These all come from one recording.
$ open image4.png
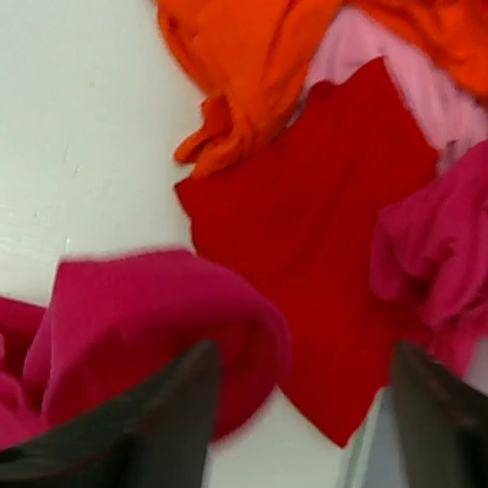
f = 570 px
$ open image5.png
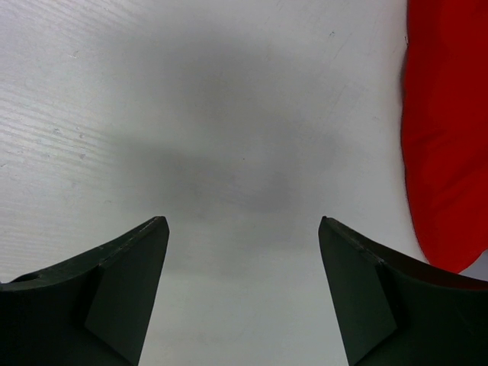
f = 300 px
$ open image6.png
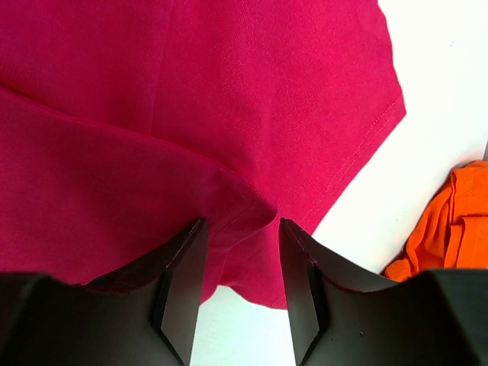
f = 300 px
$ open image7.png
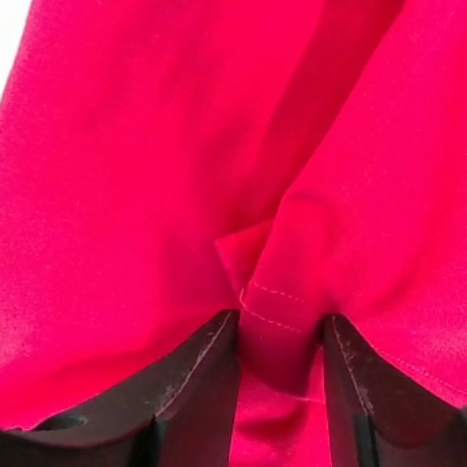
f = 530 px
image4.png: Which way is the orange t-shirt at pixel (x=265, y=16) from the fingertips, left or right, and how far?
Probably 2.8 centimetres left.
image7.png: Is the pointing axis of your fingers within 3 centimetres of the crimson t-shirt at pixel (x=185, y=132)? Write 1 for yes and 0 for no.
0
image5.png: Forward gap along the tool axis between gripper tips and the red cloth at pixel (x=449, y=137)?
I'd say 6.9 centimetres.
